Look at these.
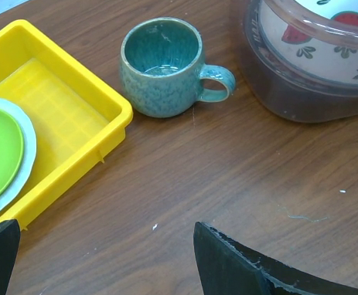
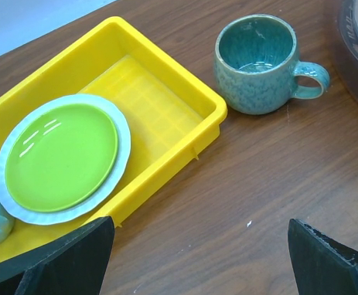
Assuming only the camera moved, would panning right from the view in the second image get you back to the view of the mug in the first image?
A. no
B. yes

B

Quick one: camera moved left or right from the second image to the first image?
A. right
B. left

A

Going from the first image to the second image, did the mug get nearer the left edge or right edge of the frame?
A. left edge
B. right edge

B

